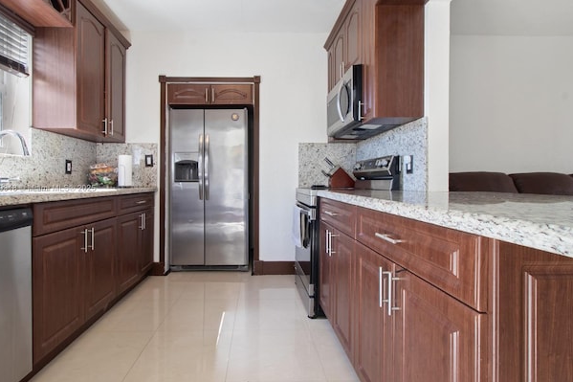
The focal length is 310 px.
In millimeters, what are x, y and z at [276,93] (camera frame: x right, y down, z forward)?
(-105, -1049, 3312)

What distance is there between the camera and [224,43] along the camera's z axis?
329cm

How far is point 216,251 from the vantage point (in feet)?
10.8

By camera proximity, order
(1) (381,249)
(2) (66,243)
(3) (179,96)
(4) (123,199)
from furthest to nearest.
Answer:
(3) (179,96), (4) (123,199), (2) (66,243), (1) (381,249)

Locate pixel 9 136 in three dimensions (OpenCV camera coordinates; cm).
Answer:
(-199, -39, 217)

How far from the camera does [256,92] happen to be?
328cm

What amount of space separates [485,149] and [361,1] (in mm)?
2000

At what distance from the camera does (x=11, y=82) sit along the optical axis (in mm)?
2241

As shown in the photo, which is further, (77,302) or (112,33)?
(112,33)

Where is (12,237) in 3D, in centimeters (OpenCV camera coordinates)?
(-117, 20, 130)

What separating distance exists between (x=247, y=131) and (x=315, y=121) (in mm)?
739

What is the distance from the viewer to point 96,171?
3044mm

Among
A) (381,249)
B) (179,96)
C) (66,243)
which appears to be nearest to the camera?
(381,249)

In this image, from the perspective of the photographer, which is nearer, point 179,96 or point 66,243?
point 66,243

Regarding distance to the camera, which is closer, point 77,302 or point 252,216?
point 77,302

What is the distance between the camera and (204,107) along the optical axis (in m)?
3.38

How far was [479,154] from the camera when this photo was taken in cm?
318

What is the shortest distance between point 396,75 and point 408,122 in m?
0.35

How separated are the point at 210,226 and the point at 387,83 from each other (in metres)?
2.22

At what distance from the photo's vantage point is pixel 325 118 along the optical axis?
334 centimetres

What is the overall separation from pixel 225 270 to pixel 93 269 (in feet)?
5.15

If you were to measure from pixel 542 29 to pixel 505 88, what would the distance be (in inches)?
25.0

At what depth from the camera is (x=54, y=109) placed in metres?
2.36
